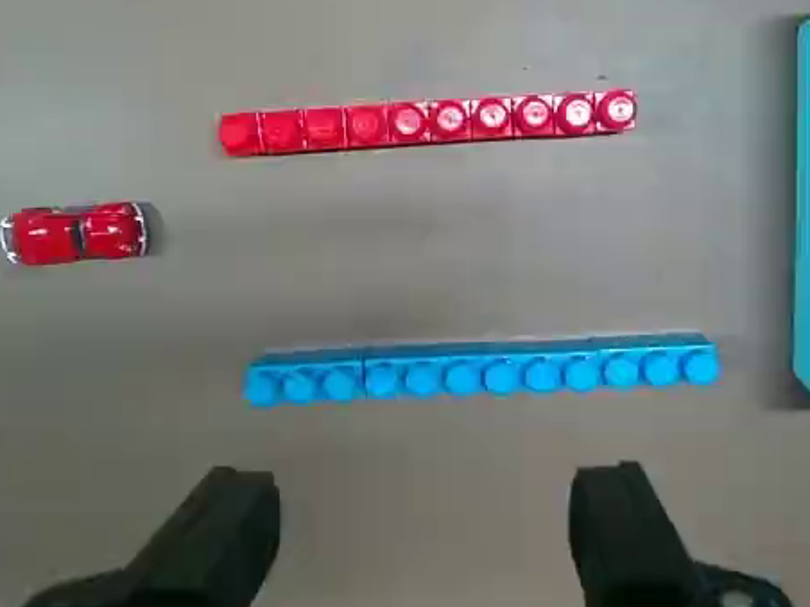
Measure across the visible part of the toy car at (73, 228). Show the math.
Real size ~ 4.1 cm
Edge pixels: (72, 209), (75, 261)
Apparent size = sqrt((75 - 72)**2 + (261 - 209)**2) = 52 px
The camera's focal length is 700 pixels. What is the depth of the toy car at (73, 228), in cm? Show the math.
Depth = focal length * real size / apparent size = 700 * 4.1 / 52 = 55.2 cm
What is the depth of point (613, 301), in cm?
58.6
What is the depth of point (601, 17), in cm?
54.6
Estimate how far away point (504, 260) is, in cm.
57.9
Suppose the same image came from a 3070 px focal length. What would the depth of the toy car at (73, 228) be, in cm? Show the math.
Depth = focal length * real size / apparent size = 3070 * 4.1 / 52 = 242.1 cm
